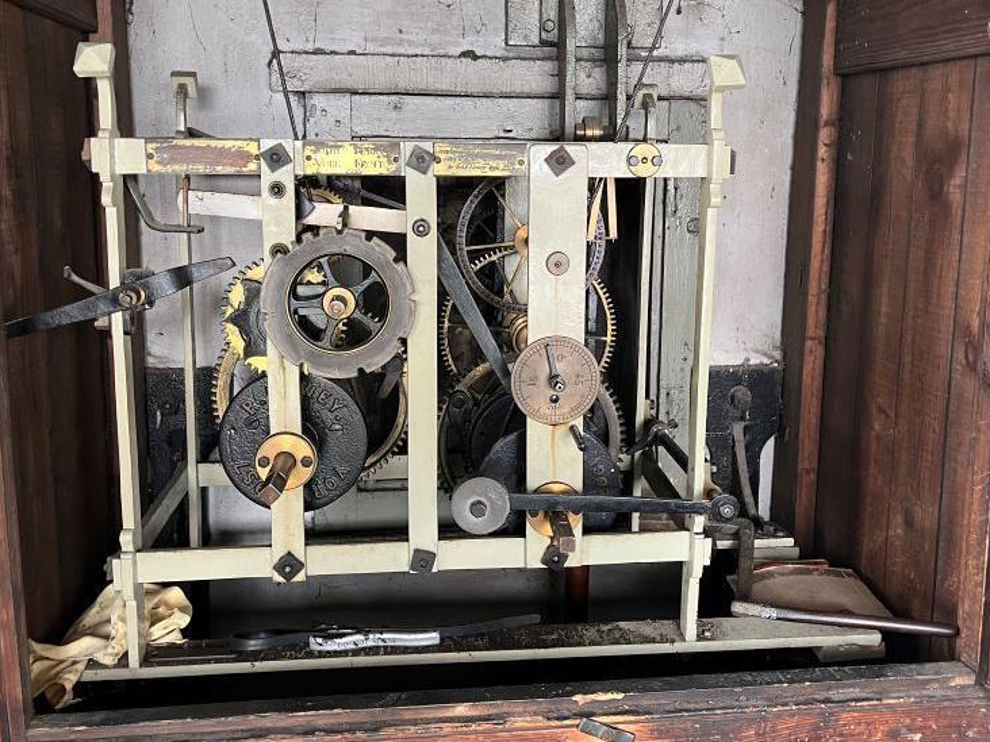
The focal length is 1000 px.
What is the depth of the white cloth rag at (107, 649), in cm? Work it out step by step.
Edges: (30, 688), (190, 600)
True size ≈ 32.7 cm
Apparent size = √((190 - 30)² + (688 - 600)²) = 183 px
Depth = focal length · true size / apparent size = 1000 · 32.7 / 183 = 178.7 cm
